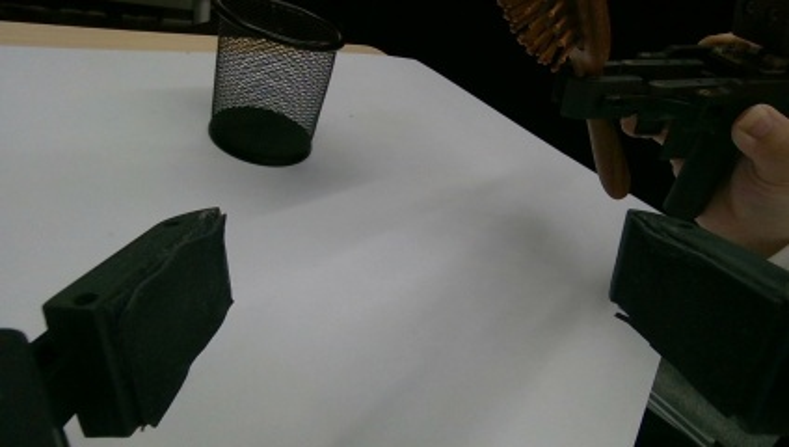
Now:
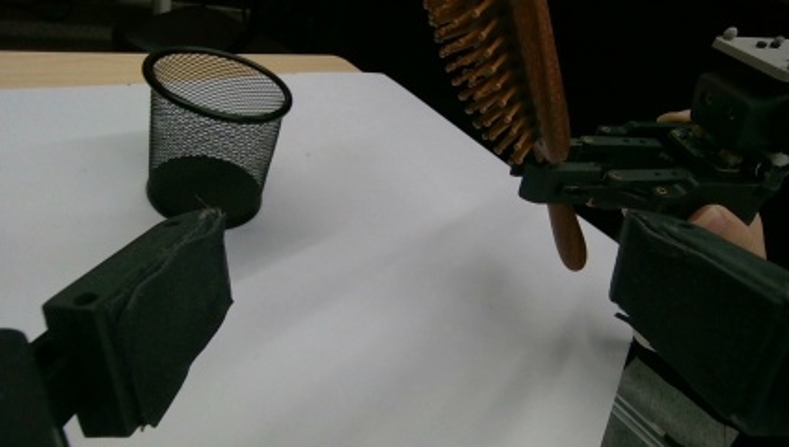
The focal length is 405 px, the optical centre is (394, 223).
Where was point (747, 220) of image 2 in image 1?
out of view
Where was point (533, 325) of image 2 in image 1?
[574, 272]
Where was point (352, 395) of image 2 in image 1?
[399, 306]
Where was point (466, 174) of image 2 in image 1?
[502, 144]
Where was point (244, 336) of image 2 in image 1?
[298, 248]
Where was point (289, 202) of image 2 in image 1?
[335, 151]
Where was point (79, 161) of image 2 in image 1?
[150, 105]
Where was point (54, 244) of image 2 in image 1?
[132, 163]
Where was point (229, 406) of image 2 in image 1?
[286, 300]
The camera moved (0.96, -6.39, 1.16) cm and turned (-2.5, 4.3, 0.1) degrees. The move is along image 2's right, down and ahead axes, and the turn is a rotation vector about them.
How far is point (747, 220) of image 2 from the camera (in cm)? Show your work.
Match in image 1: out of view, so can't triangulate
Depth by eye ≈ 22.5 cm
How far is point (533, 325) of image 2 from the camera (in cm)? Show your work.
Match in image 1: (574, 272)
Lens distortion: small
Without the rotation = (574, 272) rotated by (2.5, -4.3, -0.1) degrees = (538, 253)
Parallax in y = 253 - 325 = -72 px
Pixels from centre = 253 - 223 = 30 px
Depth = (focal length * move down - pixels from centre * move ahead) / parallax = (405 * (-6.39) - 30 * 1.16) / (-72) = (-2587.95 - 34.8) / (-72) = -2622.75 / (-72) = 36.4 cm
